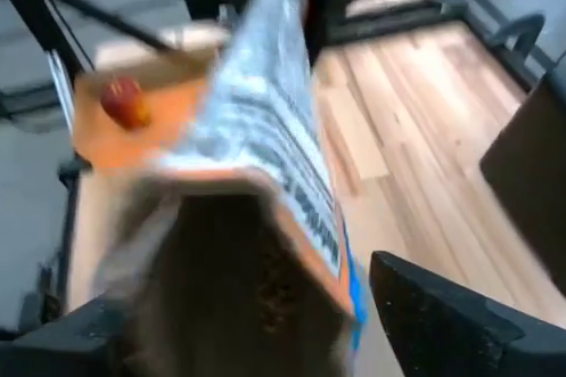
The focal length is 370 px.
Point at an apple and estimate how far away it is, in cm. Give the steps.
Pixel: (125, 107)
Edges: (114, 76), (131, 128)
Apparent size = √((131 − 114)² + (128 − 76)²) = 55 px
Physical size ≈ 8.7 cm
Distance from the camera = focal length × physical size / apparent size = 370 × 8.7 / 55 = 58.5 cm
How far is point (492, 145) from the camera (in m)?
0.479
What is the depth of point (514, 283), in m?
0.424
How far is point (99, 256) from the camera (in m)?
0.517
